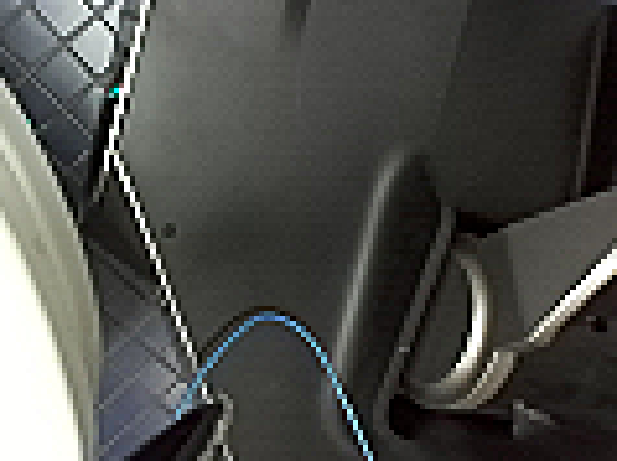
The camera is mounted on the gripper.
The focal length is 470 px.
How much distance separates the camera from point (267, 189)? Estimated at 32.7 centimetres.
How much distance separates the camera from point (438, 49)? Estimated at 36.2 centimetres.
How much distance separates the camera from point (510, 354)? Estimated at 29.0 centimetres.
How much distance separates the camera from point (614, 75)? Estimated at 45.6 centimetres.
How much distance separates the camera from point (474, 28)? Estimated at 41.5 centimetres.
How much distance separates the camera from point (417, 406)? Estimated at 36.3 centimetres.
